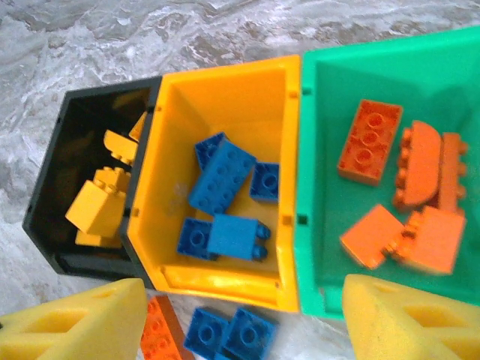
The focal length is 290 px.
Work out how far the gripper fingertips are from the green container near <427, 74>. About 202 millimetres from the green container.
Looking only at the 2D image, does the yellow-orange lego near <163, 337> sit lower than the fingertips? Yes.
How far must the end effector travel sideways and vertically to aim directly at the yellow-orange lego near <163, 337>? Roughly 65 millimetres to the left and 151 millimetres down.
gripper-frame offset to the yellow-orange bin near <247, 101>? 6 millimetres to the right, 24 millimetres up and 198 millimetres forward in the hand's frame.
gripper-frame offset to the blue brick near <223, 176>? Measured from the fingertips in the gripper's own frame, the blue brick near <223, 176> lies 15 millimetres to the left, 32 millimetres down and 158 millimetres forward.
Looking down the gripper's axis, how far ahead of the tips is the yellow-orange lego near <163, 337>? Looks like 96 millimetres.
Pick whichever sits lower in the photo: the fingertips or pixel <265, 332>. Pixel <265, 332> is lower in the photo.
